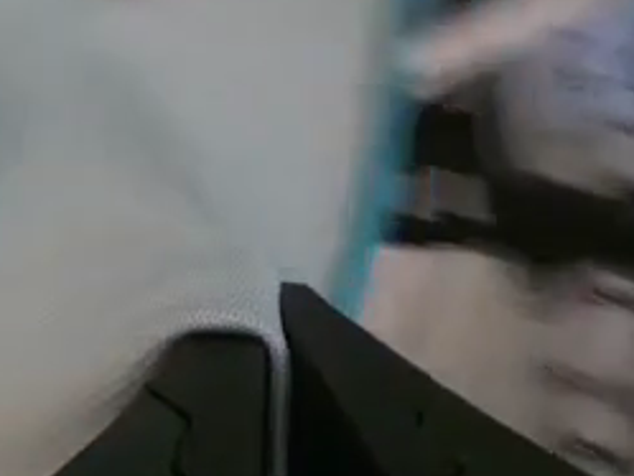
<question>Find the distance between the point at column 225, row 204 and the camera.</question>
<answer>342 mm</answer>
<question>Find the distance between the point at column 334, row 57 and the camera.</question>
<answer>434 mm</answer>
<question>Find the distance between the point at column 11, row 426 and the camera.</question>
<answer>238 mm</answer>
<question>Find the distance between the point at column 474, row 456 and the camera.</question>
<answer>66 mm</answer>
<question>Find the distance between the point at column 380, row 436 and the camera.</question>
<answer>69 mm</answer>
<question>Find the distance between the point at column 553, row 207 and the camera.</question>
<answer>700 mm</answer>
